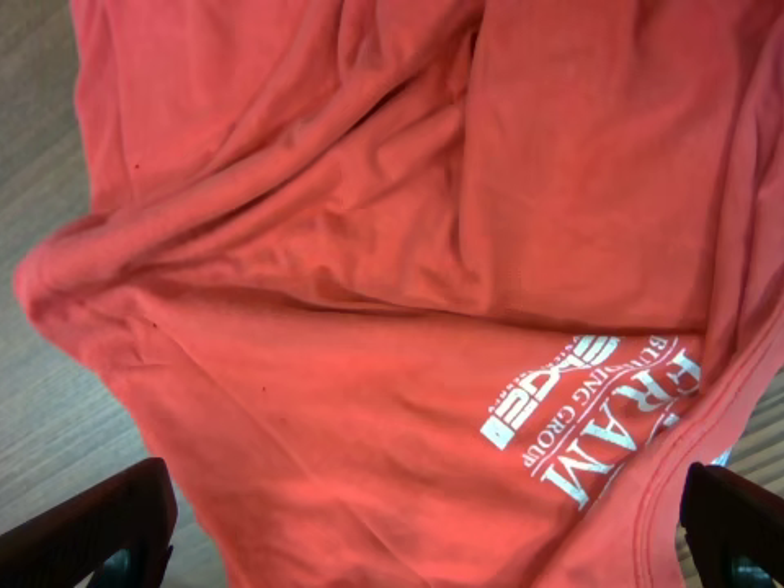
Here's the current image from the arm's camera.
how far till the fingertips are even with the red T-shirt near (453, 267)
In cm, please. About 17.7 centimeters along the axis.
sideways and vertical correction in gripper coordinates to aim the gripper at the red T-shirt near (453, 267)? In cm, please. Move the gripper 0.6 centimeters to the right and 2.8 centimeters down.
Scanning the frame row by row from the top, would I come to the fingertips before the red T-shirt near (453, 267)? No.
